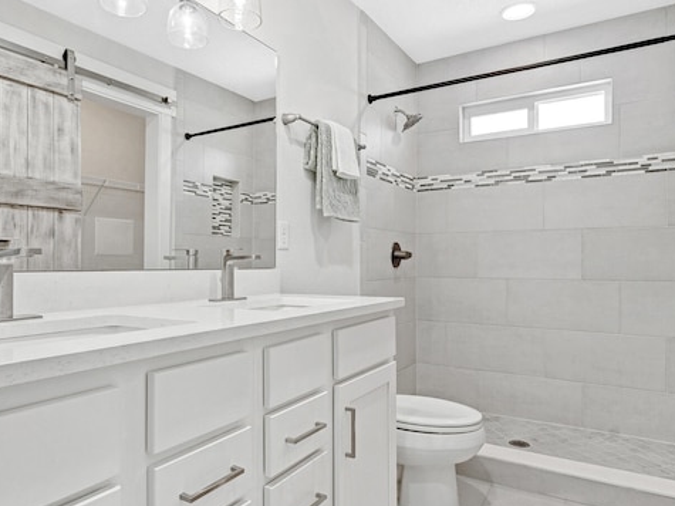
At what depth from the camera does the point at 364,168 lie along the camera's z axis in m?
2.75

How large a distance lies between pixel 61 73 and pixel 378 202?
1918mm

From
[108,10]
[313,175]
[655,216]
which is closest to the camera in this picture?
[108,10]

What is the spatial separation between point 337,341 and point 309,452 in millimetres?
303

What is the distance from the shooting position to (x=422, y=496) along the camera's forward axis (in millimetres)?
2111

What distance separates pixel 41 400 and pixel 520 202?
116 inches

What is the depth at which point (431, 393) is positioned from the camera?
11.0 ft

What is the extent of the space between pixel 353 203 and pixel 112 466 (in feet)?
5.84

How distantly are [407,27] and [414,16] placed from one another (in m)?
0.13

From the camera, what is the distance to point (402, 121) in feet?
10.6

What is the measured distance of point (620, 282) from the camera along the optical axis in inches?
113

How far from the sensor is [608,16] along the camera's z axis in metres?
2.89

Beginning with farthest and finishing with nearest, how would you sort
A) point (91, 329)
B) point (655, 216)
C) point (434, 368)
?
point (434, 368) > point (655, 216) > point (91, 329)

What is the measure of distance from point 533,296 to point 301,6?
211 cm

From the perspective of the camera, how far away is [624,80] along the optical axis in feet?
9.41

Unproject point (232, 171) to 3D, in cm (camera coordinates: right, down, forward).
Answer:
(-41, -31, 188)

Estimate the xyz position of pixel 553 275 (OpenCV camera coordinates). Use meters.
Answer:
(1.28, 0.13, 3.04)

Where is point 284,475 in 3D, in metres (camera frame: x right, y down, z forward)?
(-0.13, 0.53, 1.18)

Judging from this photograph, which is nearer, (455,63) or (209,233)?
(209,233)

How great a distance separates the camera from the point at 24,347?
729 mm

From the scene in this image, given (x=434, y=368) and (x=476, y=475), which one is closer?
(x=476, y=475)

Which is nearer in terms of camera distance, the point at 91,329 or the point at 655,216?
the point at 91,329

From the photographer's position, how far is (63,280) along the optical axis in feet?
4.11
